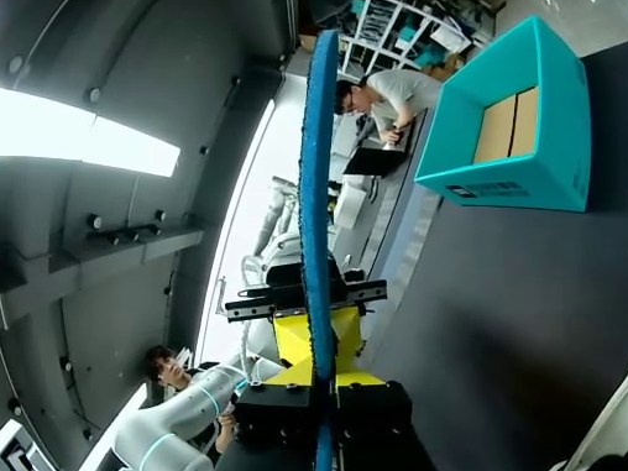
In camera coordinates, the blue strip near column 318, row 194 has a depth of 0.08 meters.
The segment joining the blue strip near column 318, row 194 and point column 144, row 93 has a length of 3.45 meters.
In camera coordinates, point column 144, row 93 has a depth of 2.26 meters.
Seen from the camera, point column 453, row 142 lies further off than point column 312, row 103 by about 0.47 meters.
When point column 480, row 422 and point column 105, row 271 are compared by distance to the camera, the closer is point column 480, row 422.
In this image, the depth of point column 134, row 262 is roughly 2.63 meters.
